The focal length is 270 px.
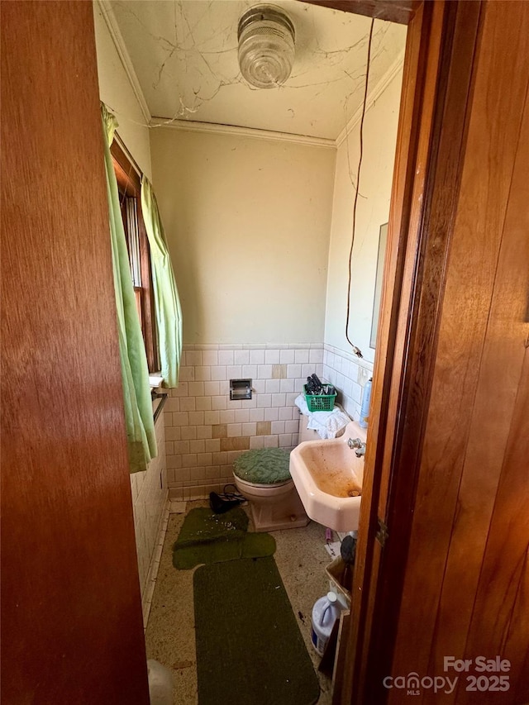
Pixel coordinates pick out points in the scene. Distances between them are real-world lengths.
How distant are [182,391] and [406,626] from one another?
1.66 m

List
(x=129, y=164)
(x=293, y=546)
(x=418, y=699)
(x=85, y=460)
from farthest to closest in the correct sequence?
(x=293, y=546)
(x=129, y=164)
(x=418, y=699)
(x=85, y=460)

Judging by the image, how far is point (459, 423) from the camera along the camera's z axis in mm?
611

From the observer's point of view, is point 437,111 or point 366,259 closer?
point 437,111

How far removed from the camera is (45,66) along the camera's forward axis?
38 cm

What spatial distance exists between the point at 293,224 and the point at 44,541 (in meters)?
1.99

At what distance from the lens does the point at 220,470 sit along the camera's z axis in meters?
2.12

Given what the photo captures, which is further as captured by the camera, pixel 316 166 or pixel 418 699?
pixel 316 166

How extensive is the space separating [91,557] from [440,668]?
1.05m

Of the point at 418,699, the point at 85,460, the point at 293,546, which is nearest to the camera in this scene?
the point at 85,460

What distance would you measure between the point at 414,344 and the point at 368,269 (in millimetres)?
1046

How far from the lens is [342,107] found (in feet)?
4.94

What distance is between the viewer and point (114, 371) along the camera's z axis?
1.93 feet

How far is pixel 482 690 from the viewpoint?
861 millimetres

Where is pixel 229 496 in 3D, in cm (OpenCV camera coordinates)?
(-27, 112, 208)

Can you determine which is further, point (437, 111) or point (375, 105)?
point (375, 105)

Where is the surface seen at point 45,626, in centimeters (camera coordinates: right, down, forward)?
(-31, 39, 38)

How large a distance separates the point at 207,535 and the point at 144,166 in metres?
2.33

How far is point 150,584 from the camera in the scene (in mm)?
1442

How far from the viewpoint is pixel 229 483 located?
213 centimetres

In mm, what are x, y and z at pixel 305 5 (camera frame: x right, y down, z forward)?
(153, -1299, 1001)

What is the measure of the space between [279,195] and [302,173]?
0.69 feet

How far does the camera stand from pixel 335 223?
6.15 ft
